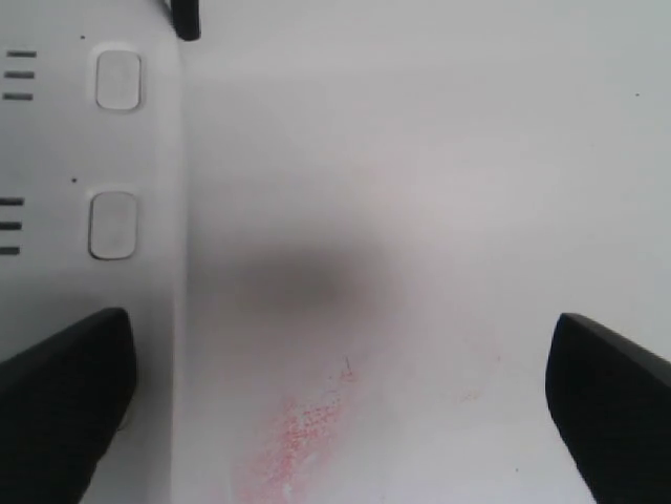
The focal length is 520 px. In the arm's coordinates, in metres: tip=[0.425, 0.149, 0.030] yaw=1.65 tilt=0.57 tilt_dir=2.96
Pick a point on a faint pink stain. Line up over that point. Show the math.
Faint pink stain: pixel (304, 431)
Going straight down, the gripper lands at: (311, 362)
Gap right in the image ≈ -0.002 m
Gap up in the image ≈ -0.020 m
Image right, in the arm's axes = (cos(yaw), sin(yaw)) = (cos(1.65), sin(1.65)) = (-0.079, 0.997)
Image up, in the arm's axes = (-sin(yaw), cos(yaw)) = (-0.997, -0.079)
Move = gap right × image right + gap up × image up = -0.002 × (-0.079, 0.997) + (-0.020) × (-0.997, -0.079) = (0.020, 0.000) m
New position = tip + move = (0.425, 0.149) + (0.020, 0.000) = (0.445, 0.149) m
Distance to move = √(0.020² + 0.000²) = 0.02000 m
Lined up to begin with (within 0.02 m)? 0.02000 ≥ 0.02, so no
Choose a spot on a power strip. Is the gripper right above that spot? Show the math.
Power strip: pixel (63, 146)
Going straight down, the gripper lands at: (311, 362)
Gap right in the image ≈ -0.073 m
Gap up in the image ≈ 0.058 m
Image right, in the arm's axes = (cos(yaw), sin(yaw)) = (cos(1.65), sin(1.65)) = (-0.079, 0.997)
Image up, in the arm's axes = (-sin(yaw), cos(yaw)) = (-0.997, -0.079)
Move = gap right × image right + gap up × image up = -0.073 × (-0.079, 0.997) + 0.058 × (-0.997, -0.079) = (-0.052, -0.077) m
New position = tip + move = (0.425, 0.149) + (-0.052, -0.077) = (0.373, 0.072) m
Distance to move = √((-0.052)² + (-0.077)²) = 0.093 m
Lined up (within 0.02 m)? 0.093 ≥ 0.02, so no
